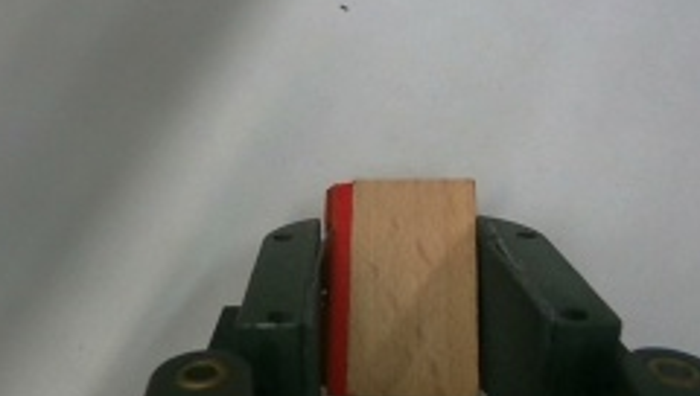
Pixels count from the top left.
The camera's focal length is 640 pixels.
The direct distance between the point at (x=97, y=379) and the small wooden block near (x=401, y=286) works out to 6.2 centimetres.
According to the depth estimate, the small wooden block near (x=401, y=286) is 8.7 centimetres from the camera.
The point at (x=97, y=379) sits 11.2 centimetres from the camera.
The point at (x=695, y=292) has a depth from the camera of 11.0 centimetres.
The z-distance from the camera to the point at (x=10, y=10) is 14.0 centimetres.
